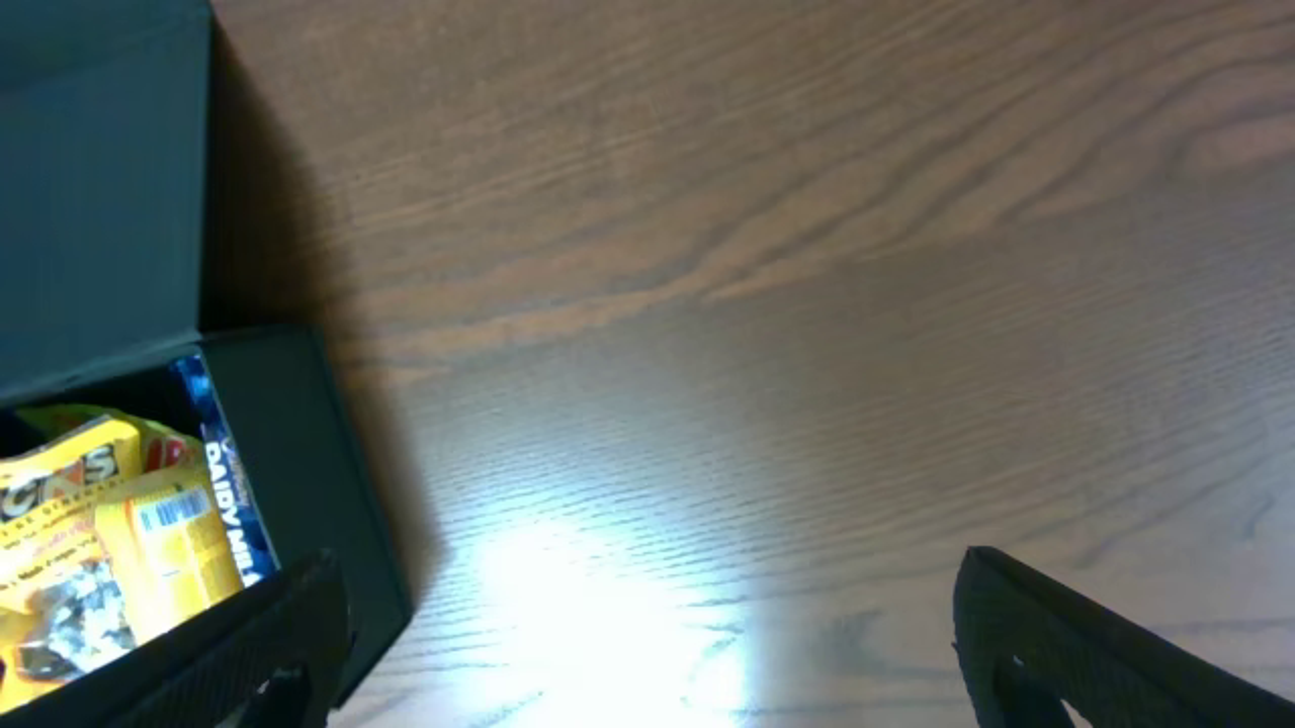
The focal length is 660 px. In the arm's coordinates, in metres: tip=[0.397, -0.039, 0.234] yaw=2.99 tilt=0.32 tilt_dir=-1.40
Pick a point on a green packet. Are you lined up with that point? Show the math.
Green packet: pixel (168, 447)
Where the gripper would land: (694, 370)
Gap right in the picture ≈ -0.277 m
Gap up in the picture ≈ -0.044 m
Picture right, in the arm's axes = (cos(yaw), sin(yaw)) = (cos(2.99), sin(2.99)) = (-0.989, 0.151)
Picture up, in the arm's axes = (-sin(yaw), cos(yaw)) = (-0.151, -0.989)
Move = gap right · picture right + gap up · picture up = -0.277 · (-0.989, 0.151) + (-0.044) · (-0.151, -0.989) = (0.281, 0.002) m
New position = tip + move = (0.397, -0.039) + (0.281, 0.002) = (0.678, -0.037) m
Length of the move = √(0.281² + 0.002²) = 0.281 m
Lined up (within 0.02 m)? 0.281 ≥ 0.02, so no
